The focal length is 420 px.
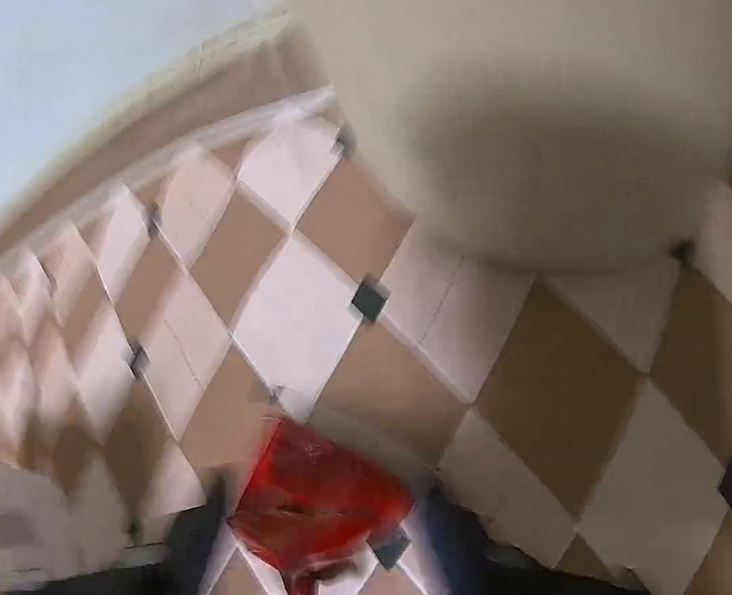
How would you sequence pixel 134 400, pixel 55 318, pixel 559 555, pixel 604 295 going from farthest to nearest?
pixel 55 318 → pixel 134 400 → pixel 604 295 → pixel 559 555

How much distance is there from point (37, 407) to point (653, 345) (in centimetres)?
29.9

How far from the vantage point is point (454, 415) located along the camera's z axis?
0.394ft

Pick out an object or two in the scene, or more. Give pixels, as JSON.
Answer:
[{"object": "cream container", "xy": [528, 80]}, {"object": "small crumpled red wrapper", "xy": [320, 511]}]

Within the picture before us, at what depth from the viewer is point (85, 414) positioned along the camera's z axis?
0.17 meters

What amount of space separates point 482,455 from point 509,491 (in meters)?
0.01

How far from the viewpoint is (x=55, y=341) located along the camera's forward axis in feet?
0.64

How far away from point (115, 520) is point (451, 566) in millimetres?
152

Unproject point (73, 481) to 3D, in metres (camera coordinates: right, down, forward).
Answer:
(-0.148, 0.088, 0.157)

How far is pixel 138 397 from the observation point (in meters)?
0.16

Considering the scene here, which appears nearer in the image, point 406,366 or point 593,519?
point 593,519

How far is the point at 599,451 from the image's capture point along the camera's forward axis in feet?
0.34

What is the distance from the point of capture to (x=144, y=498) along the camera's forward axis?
0.460 ft

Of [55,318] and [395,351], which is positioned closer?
[395,351]

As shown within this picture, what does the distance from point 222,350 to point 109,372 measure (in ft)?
0.23

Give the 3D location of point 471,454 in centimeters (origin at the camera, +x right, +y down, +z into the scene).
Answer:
(3.1, 4.4, 11.2)

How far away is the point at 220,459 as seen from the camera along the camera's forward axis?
137 mm

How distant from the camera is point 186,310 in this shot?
167 mm
